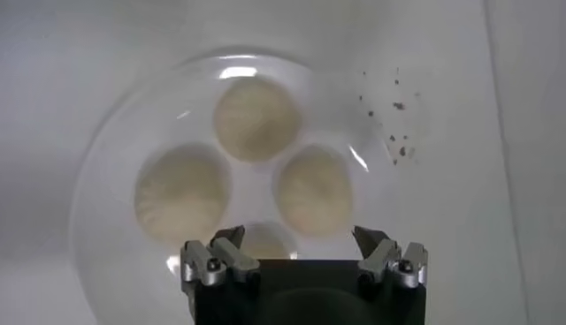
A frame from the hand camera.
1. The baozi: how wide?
Approximately 0.088 m.
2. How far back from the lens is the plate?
Its depth is about 0.268 m.
